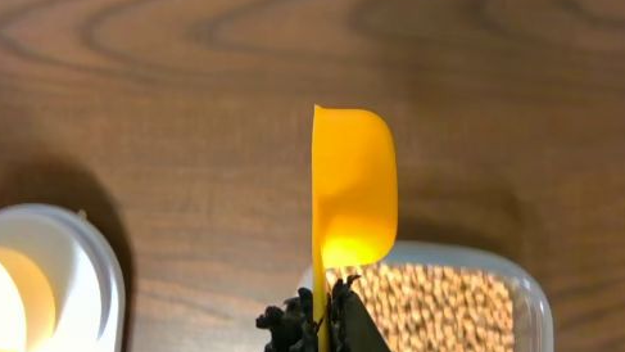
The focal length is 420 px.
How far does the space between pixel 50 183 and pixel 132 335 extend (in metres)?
0.150

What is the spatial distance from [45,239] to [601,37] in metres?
0.470

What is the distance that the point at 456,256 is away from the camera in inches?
10.52

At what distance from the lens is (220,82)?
357mm

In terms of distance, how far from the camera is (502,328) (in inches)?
11.00

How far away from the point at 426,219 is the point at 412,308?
0.081m

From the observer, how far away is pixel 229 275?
0.344 m

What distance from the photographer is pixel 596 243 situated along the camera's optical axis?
327 millimetres

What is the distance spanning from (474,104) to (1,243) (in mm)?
388

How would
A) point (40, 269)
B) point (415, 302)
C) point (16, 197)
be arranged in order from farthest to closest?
point (16, 197) > point (40, 269) > point (415, 302)

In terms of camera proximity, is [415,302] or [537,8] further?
[537,8]

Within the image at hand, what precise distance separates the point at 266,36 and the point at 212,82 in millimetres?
61

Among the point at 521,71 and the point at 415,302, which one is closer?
the point at 415,302

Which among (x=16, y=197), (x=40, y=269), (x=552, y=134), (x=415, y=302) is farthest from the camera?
(x=16, y=197)

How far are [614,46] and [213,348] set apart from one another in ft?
1.346

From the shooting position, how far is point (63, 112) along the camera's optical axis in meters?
0.365

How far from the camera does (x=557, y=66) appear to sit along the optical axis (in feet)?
1.111

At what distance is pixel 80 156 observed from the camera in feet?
1.184

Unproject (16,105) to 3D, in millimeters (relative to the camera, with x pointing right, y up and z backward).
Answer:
(-265, 63, -369)

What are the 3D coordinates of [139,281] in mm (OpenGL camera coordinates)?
(-146, -89, -349)

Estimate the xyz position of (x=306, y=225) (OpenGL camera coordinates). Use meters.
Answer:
(-0.005, -0.041, -0.343)

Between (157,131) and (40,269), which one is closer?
(40,269)

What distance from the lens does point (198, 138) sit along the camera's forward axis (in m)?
0.355
